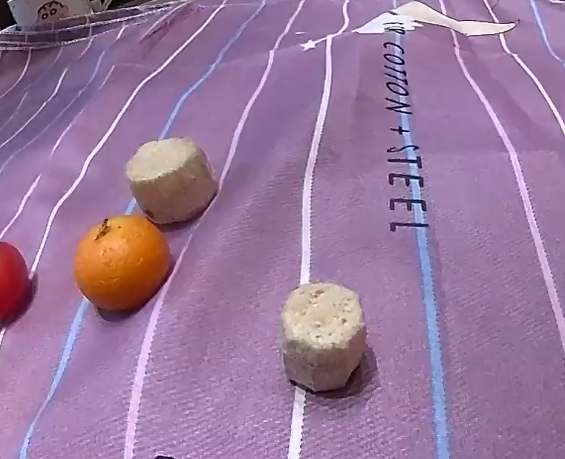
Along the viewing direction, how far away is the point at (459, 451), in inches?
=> Around 3.9 in
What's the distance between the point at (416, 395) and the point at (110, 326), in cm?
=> Around 10.5 cm
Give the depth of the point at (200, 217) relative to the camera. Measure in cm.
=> Around 18.6 cm
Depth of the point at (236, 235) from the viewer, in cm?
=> Around 16.9 cm
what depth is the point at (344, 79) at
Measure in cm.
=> Around 23.6 cm
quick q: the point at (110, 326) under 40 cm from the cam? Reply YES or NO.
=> YES
